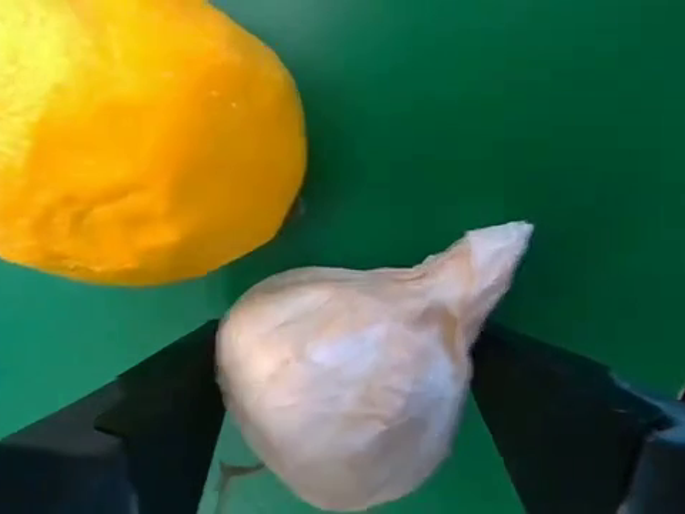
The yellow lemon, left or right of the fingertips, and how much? 1.4 inches to the left
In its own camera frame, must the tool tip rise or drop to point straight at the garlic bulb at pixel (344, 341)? Up
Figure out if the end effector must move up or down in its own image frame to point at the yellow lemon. Up
